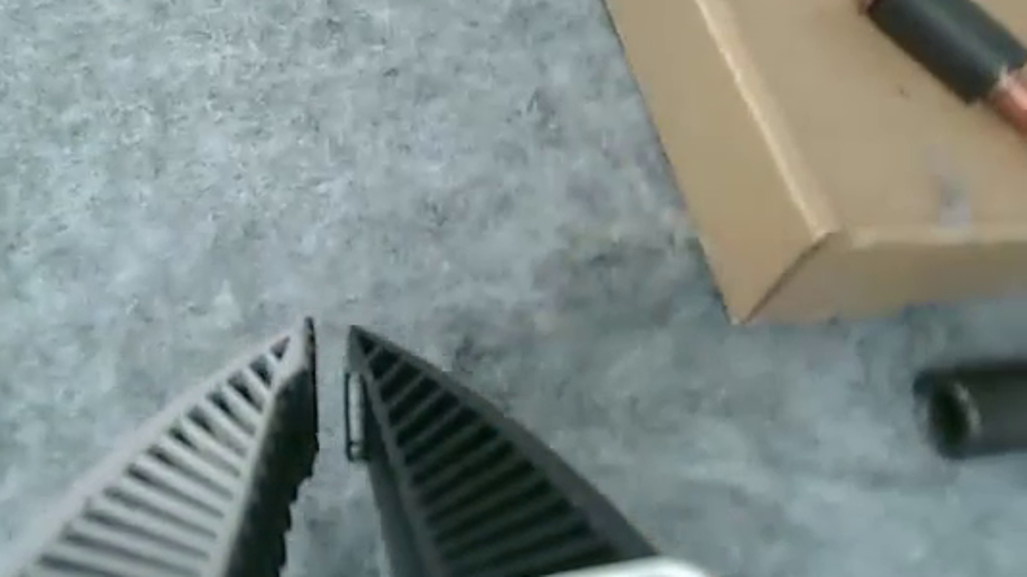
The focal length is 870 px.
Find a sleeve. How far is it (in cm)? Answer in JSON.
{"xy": [974, 406], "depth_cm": 15.9}
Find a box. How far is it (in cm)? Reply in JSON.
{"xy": [701, 108], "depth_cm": 16.9}
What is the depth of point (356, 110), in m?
0.192
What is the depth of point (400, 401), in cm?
10.5
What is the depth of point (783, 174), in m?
0.145
